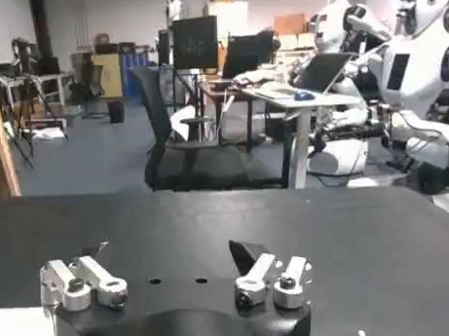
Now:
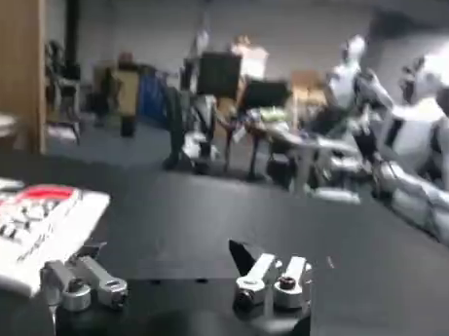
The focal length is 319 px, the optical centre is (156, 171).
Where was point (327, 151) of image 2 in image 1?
[327, 107]
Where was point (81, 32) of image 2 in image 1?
[49, 22]
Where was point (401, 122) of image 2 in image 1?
[405, 57]
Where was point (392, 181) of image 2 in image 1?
[406, 131]
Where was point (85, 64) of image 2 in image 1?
[62, 53]
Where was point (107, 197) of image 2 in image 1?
hidden
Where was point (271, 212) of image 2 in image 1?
[265, 240]
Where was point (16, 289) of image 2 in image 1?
out of view
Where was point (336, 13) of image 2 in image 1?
out of view
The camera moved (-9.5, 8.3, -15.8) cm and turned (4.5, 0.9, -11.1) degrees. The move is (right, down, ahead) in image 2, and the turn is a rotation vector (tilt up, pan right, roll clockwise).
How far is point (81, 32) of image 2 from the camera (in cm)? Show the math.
Match in image 1: (49, 22)
Lens distortion: small
With the camera's turn undone = (49, 22) rotated by (-4.5, -0.9, 11.1) degrees = (75, 33)
Parallax in x = 75 - 81 = -6 px, too small to triangulate
Estimated depth ~ 701.1 cm
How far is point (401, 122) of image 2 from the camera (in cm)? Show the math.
Match in image 1: (405, 57)
Lens distortion: too large to triangulate
Estimated depth ~ 175.3 cm
